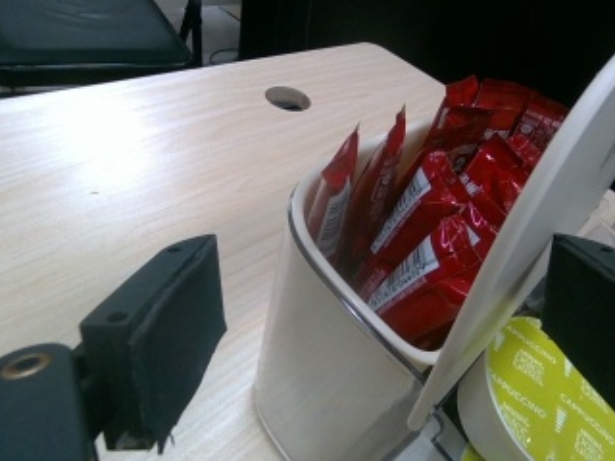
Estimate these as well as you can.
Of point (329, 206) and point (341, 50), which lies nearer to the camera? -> Point (329, 206)
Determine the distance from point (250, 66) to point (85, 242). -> Approximately 294 mm
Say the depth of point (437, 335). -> Approximately 119 mm
